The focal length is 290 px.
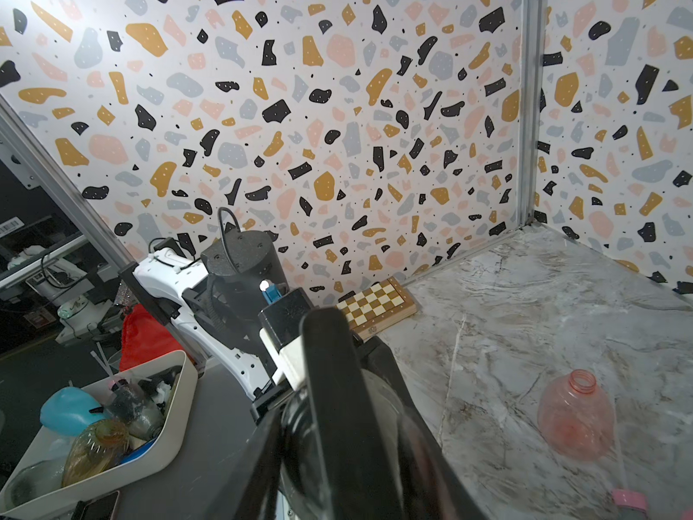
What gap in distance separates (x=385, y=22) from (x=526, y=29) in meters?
0.32

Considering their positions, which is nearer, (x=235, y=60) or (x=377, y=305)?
(x=235, y=60)

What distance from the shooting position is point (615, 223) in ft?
2.16

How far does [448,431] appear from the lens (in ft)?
1.65

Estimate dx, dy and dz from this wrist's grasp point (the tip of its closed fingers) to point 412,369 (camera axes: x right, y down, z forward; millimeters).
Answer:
(139, 162, 515)

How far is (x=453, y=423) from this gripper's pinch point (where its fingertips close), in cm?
50.4

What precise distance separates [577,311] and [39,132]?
1077mm

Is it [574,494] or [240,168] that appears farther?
[240,168]

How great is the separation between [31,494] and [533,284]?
115.7 centimetres

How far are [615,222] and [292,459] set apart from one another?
0.84 m

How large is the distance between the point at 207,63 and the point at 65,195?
1.186 feet

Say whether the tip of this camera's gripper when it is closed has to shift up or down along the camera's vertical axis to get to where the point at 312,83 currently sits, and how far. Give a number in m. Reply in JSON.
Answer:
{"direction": "up", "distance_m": 0.397}

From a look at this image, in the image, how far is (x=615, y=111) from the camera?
575mm

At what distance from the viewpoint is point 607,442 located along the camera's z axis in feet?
1.33

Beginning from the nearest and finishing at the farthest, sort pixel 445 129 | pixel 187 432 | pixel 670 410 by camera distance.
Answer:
pixel 670 410
pixel 187 432
pixel 445 129

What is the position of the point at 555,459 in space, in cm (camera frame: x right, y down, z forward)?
(30.6, 27.4, 43.6)

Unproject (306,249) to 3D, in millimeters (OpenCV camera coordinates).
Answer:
(-109, -27, 773)

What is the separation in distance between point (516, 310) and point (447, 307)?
143mm

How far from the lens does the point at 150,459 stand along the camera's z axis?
56.0 cm

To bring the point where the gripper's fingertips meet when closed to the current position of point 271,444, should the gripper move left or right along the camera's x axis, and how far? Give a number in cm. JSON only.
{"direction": "left", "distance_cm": 1.8}

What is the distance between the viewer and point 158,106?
21.80 inches

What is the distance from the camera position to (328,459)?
0.06 m

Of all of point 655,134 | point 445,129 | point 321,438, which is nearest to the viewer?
point 321,438

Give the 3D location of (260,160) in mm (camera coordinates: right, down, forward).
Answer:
(-194, -209, 648)

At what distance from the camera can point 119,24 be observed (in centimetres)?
49.0

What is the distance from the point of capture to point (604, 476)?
40.7 cm

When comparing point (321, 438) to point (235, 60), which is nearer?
point (321, 438)
